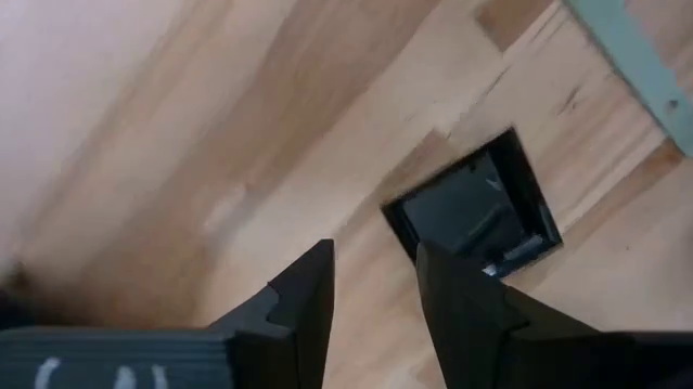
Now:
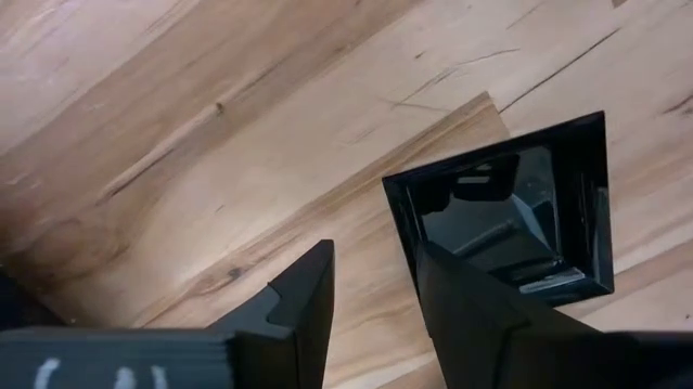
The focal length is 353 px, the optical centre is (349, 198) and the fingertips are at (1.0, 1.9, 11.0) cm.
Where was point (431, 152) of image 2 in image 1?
[408, 178]
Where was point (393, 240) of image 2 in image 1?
[398, 249]
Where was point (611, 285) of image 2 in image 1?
[559, 239]
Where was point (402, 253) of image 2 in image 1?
[407, 258]
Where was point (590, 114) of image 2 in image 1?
[505, 129]
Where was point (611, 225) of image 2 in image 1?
[545, 198]
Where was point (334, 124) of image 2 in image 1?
[336, 175]
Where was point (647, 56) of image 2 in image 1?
[534, 80]
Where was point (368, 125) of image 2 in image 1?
[361, 170]
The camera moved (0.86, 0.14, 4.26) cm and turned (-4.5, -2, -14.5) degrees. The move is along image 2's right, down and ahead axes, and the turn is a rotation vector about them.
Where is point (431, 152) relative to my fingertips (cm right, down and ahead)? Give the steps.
In image 1: (408, 178)
Lens distortion: small
Corrected for the turn = (408, 178) rotated by (4.5, 2, 14.5) degrees = (428, 167)
Shift in y = 167 - 152 = 15 px
Pixels from centre = 167 - 198 = -31 px
Depth = (focal length · move down - pixels from centre · move ahead) / shift = (353 · 0.14 - (-31) · 4.26) / 15 = (49.42 - (-132.06)) / 15 = 181.48 / 15 = 12.1 cm
Right of the camera = (x - centre x) · depth / focal length = (431 - 349) · 12.1 / 353 = 2.8 cm
Down from the camera = (y - centre y) · depth / focal length = (152 - 198) · 12.1 / 353 = -1.6 cm
Offset = (right, down, depth) - fingertips = (2.8, -1.6, 12.1) - (1.0, 1.9, 11.0) = (1.8, -3.5, 1.1) cm
Between the fingers? no
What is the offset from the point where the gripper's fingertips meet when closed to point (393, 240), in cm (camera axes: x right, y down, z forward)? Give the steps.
In image 1: (398, 249)
Lens distortion: small
Corrected for the turn = (398, 249) rotated by (4.5, 2, 14.5) degrees = (399, 234)
Shift in x = 399 - 393 = 6 px, too small to triangulate
Depth ≈ 13.1 cm
Right of the camera = (x - centre x) · depth / focal length = (393 - 349) · 13.1 / 353 = 1.6 cm
Down from the camera = (y - centre y) · depth / focal length = (240 - 198) · 13.1 / 353 = 1.6 cm
Offset = (right, down, depth) - fingertips = (1.6, 1.6, 13.1) - (1.0, 1.9, 11.0) = (0.6, -0.3, 2.1) cm
Between the fingers? no
